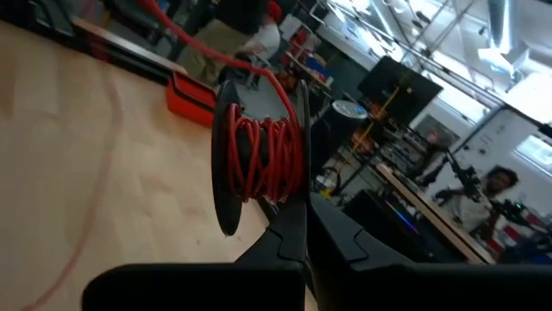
The surface at (476, 225) sits 2.29 m from the camera.
The distance of the surface at (371, 136) from the surface at (437, 241) is about 1.02 m.
The surface at (34, 265) lies at roughly 0.22 m from the camera.
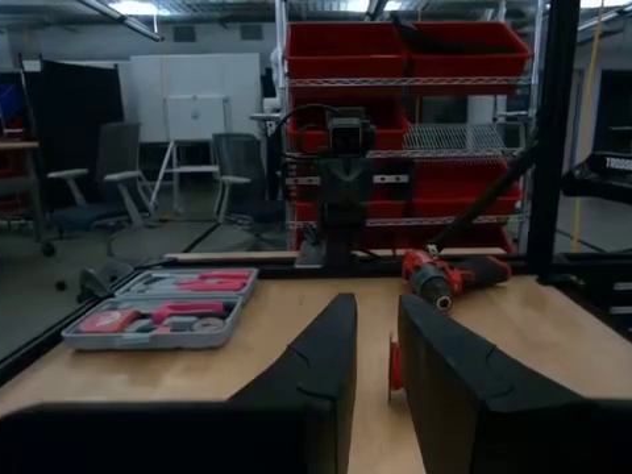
The surface at (497, 129) sits 2.29 m from the camera.
The distance of the surface at (418, 386) from the surface at (593, 219) is about 5.10 m.
The surface at (73, 369) lies at roughly 0.50 m from the camera.
